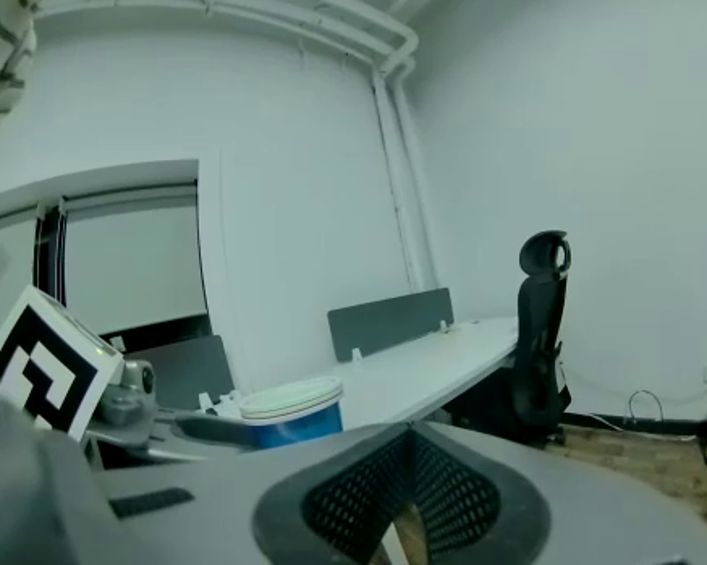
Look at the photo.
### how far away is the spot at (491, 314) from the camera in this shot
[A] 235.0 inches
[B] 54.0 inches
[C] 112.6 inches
B

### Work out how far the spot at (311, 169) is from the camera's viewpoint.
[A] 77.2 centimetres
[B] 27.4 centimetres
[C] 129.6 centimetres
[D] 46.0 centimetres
C

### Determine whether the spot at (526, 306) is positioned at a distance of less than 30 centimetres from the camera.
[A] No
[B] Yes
A

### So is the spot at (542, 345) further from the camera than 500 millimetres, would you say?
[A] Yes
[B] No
A

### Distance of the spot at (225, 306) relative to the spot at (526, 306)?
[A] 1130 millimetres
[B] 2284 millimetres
A

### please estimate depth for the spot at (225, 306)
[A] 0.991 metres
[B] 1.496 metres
A

